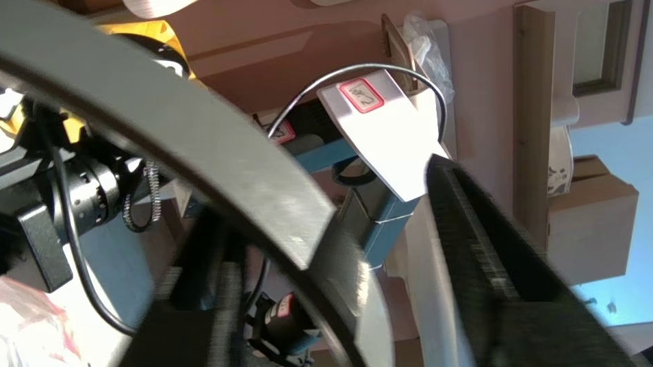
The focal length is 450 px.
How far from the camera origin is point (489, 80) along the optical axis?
3.801ft

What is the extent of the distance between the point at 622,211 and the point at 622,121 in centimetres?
30.6

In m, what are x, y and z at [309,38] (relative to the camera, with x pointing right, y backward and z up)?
(-0.044, -1.103, 0.359)

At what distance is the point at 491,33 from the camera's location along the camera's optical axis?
1109 mm

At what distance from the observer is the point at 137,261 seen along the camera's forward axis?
1.198 m

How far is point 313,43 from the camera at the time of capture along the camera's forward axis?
1108mm

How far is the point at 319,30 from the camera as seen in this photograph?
1.095 meters

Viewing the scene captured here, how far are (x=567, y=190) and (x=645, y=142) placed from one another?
0.364m

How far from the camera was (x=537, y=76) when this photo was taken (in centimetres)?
105.5

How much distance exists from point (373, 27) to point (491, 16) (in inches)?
11.12

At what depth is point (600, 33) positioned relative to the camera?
1.122 meters

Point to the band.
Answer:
(189, 125)

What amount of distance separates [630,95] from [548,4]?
0.362 meters

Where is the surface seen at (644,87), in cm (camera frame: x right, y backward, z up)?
(80.8, -117.9, 24.3)

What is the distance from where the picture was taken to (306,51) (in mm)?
1117
